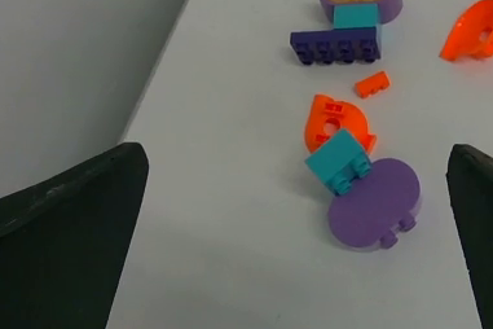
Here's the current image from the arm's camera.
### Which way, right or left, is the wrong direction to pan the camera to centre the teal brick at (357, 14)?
Left

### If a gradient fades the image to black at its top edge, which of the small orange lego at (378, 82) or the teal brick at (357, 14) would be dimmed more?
The teal brick

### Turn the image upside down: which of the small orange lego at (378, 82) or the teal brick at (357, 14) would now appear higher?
The small orange lego

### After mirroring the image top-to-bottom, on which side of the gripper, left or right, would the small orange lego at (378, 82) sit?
Right

